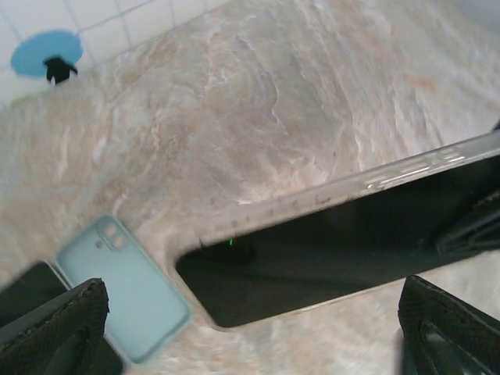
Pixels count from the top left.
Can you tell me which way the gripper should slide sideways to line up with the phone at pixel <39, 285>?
Left
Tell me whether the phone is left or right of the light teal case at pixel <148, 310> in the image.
Left
